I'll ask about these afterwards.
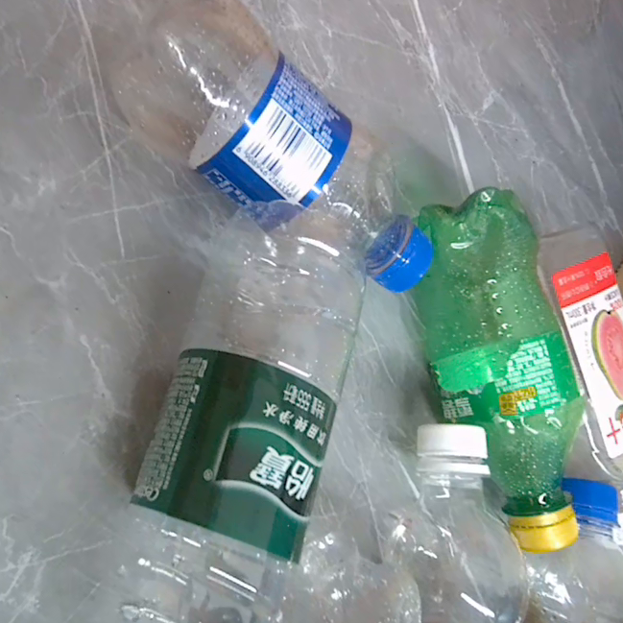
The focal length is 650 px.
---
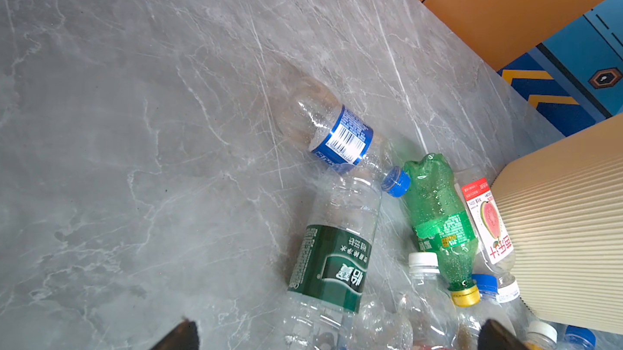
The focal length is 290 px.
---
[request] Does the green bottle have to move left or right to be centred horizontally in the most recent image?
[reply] left
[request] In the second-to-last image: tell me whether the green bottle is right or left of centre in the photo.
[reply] right
